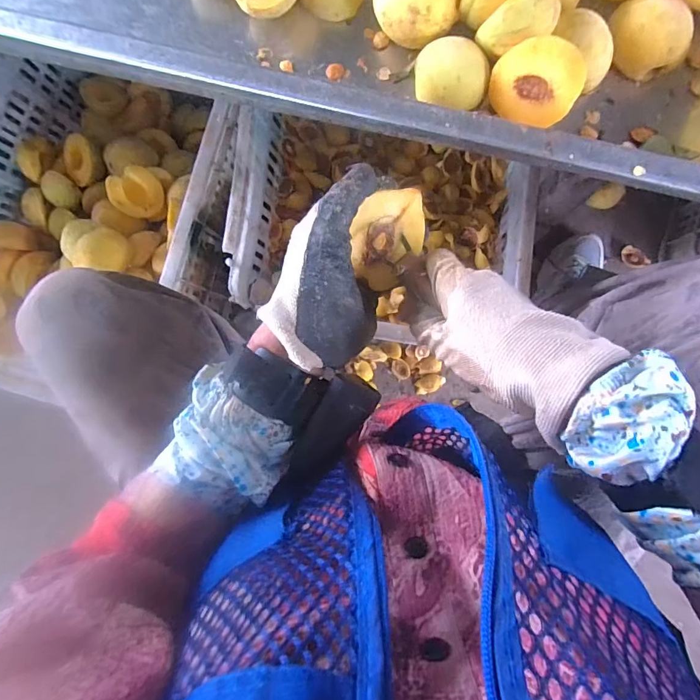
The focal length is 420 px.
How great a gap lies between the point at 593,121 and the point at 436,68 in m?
0.146

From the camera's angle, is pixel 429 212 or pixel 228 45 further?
pixel 429 212

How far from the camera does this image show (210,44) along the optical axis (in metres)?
0.393

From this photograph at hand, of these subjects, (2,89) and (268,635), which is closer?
(268,635)

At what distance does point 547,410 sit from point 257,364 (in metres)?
0.175

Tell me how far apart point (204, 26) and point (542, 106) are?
327mm

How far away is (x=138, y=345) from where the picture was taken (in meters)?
0.375

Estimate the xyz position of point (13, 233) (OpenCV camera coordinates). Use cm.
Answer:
(-49.1, -17.4, 62.8)

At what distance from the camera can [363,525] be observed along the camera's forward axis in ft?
0.714

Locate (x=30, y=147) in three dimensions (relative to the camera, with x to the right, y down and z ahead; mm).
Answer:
(-475, -303, 631)

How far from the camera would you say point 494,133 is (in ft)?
1.030

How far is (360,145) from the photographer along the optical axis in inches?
23.76

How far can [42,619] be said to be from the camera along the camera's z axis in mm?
206

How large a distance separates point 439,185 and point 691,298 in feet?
1.134

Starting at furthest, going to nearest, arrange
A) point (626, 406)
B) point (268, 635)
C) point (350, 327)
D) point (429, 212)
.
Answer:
point (429, 212), point (350, 327), point (626, 406), point (268, 635)

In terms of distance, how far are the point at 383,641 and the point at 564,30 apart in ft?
1.436

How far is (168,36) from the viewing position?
403 mm

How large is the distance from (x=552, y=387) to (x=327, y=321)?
5.55 inches

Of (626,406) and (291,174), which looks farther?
(291,174)

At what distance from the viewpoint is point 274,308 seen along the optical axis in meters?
0.277

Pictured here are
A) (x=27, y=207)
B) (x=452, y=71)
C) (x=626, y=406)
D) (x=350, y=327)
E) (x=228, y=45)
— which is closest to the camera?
(x=626, y=406)

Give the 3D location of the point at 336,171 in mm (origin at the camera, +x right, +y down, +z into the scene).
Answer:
(-18, -259, 594)

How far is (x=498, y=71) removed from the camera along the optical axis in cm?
33.3
